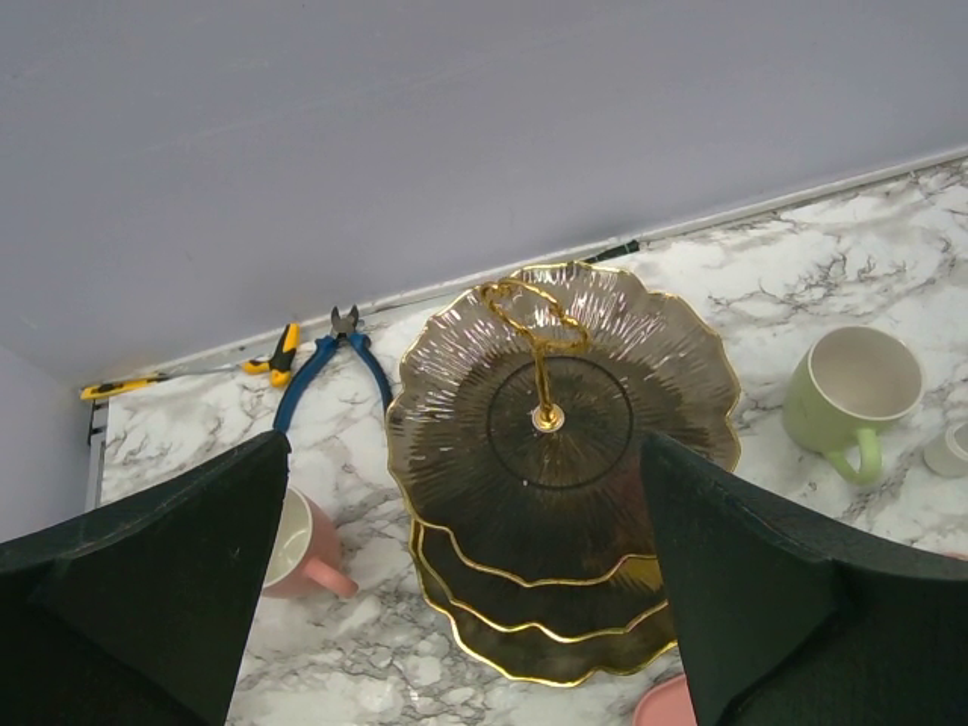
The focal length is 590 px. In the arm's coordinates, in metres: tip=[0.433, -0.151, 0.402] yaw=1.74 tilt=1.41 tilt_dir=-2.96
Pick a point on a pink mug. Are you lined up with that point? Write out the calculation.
Pink mug: at (307, 552)
Where the gripper would land if it went straight down: (505, 565)
Error right in the picture ~ -0.154 m
Error up in the picture ~ 0.047 m
Picture right, in the arm's axes = (cos(yaw), sin(yaw)) = (cos(1.74), sin(1.74)) = (-0.168, 0.986)
Picture up, in the arm's axes = (-sin(yaw), cos(yaw)) = (-0.986, -0.168)
Move = error right * picture right + error up * picture up = -0.154 * (-0.168, 0.986) + 0.047 * (-0.986, -0.168) = (-0.020, -0.160) m
Target = tip + move = (0.433, -0.151) + (-0.020, -0.160) = (0.413, -0.311) m
Distance to move = sqrt((-0.020)**2 + (-0.160)**2) = 0.161 m
Lined up (within 0.02 m)? 0.161 >= 0.02, so no
